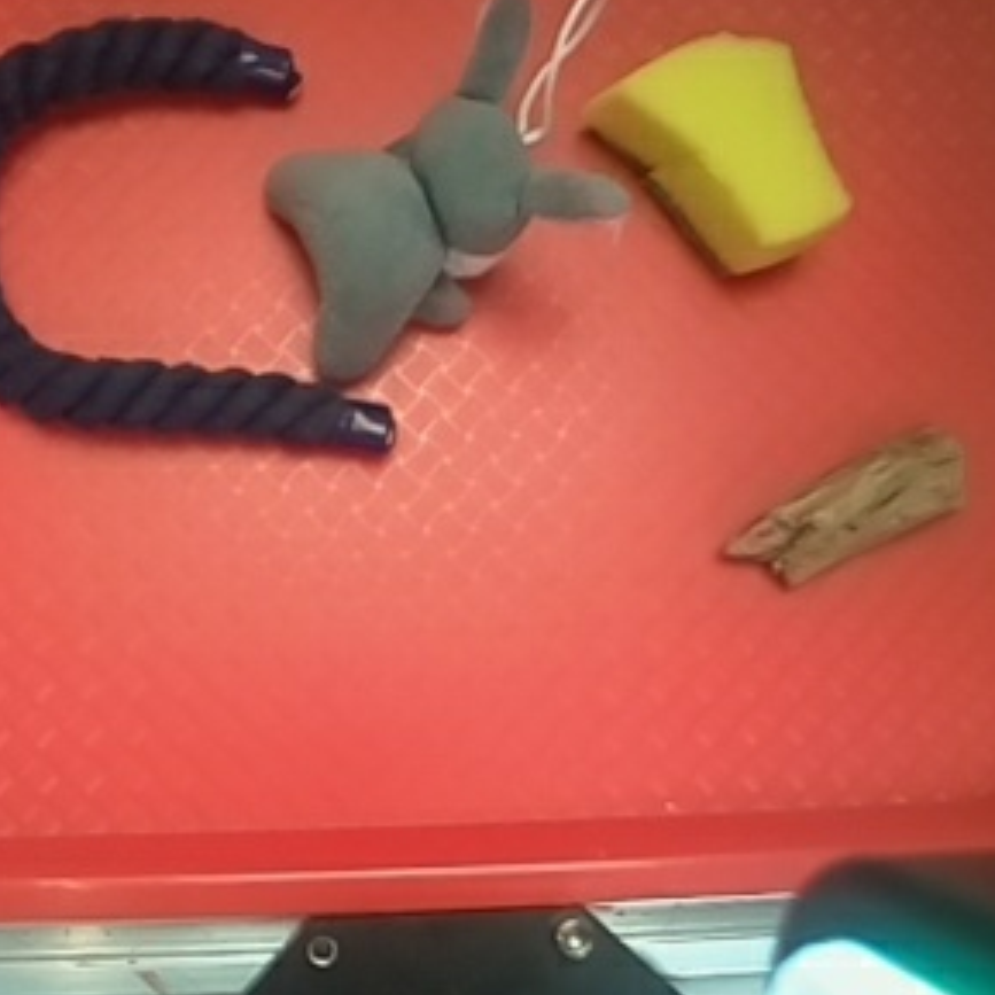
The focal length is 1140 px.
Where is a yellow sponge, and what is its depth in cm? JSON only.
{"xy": [721, 153], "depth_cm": 26.7}
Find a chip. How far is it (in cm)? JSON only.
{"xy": [848, 511], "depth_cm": 27.7}
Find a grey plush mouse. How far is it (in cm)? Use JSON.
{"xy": [411, 215], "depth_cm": 25.8}
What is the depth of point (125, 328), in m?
0.291
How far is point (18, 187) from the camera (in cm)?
29.2
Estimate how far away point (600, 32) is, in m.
0.299
